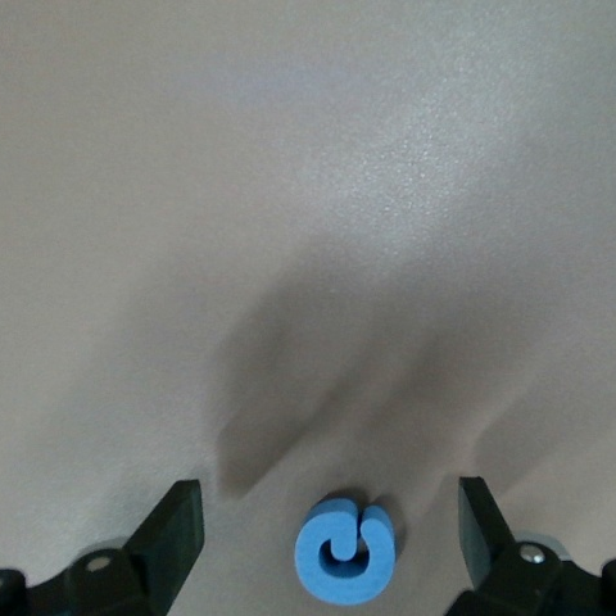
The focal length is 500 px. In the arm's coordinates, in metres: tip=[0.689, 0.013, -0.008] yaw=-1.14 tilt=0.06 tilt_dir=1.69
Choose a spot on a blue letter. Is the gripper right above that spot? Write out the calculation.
Blue letter: at (345, 552)
Spot straight below the gripper: (330, 490)
Error right in the picture ~ 0.005 m
Error up in the picture ~ -0.015 m
Picture right, in the arm's axes = (cos(yaw), sin(yaw)) = (cos(-1.14), sin(-1.14)) = (0.418, -0.909)
Picture up, in the arm's axes = (-sin(yaw), cos(yaw)) = (0.909, 0.418)
Move = error right * picture right + error up * picture up = 0.005 * (0.418, -0.909) + (-0.015) * (0.909, 0.418) = (-0.012, -0.011) m
New position = tip + move = (0.689, 0.013) + (-0.012, -0.011) = (0.677, 0.002) m
Distance to move = sqrt((-0.012)**2 + (-0.011)**2) = 0.016 m
Lined up (within 0.02 m)? 0.016 < 0.02, so yes
